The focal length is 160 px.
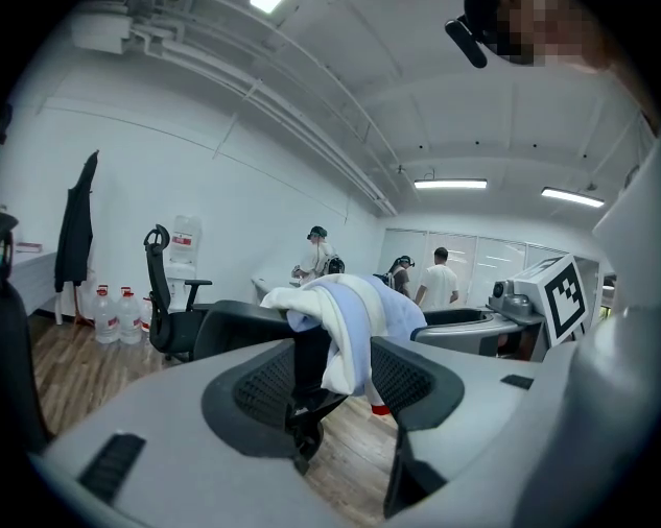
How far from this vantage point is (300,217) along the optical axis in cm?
223.9

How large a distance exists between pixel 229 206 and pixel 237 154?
1.997ft

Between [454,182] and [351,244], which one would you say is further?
[351,244]

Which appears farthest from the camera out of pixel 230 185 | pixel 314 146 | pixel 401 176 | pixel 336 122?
pixel 401 176

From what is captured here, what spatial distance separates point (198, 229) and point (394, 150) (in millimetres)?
3427

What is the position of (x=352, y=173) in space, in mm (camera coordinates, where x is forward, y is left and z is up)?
(2295, -349, 1444)

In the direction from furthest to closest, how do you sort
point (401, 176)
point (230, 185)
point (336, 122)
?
1. point (401, 176)
2. point (336, 122)
3. point (230, 185)

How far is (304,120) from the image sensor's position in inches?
53.60

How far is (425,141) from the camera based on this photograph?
2055mm

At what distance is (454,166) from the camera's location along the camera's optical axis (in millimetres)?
2221

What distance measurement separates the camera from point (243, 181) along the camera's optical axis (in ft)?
5.113

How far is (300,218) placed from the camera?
88.54 inches

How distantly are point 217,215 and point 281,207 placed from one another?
0.815m

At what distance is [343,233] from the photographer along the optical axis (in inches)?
118.52

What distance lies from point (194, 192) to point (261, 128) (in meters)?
1.137

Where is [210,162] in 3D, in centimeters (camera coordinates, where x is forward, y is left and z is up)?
(123.7, 125.7, 106.3)

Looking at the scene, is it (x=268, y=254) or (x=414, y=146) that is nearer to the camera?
(x=268, y=254)

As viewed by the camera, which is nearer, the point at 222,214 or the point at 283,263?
the point at 222,214

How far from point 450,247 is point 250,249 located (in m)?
3.533

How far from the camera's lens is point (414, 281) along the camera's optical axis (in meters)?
3.148

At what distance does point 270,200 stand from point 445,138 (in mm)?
2964

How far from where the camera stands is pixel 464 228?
2567 millimetres

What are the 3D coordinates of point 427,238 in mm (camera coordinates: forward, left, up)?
(3039, -2079, 546)
